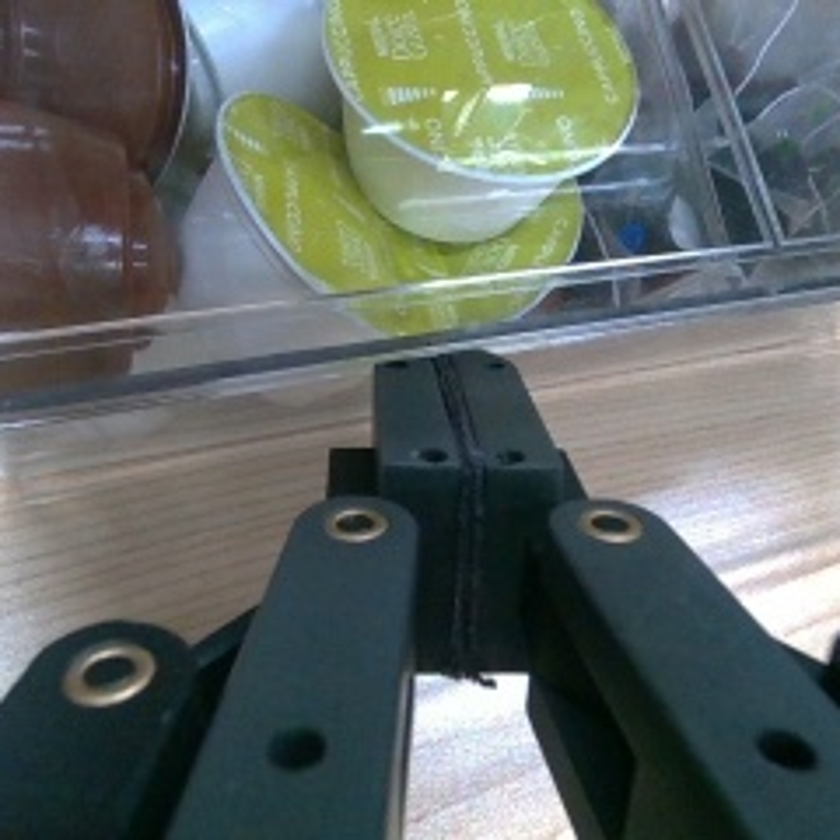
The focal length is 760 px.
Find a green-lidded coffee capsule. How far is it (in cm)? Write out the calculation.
Position in the image: (470, 106)
Edge pixels: (344, 122), (631, 122)
Span in pixels = 631 - 344 = 287 px
Physical span ≈ 4.7 cm
Depth = focal length · physical span / span in pixels = 760 · 4.7 / 287 = 12.4 cm
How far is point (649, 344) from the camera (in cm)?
22.6
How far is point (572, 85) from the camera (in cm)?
12.4
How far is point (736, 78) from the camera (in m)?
0.174
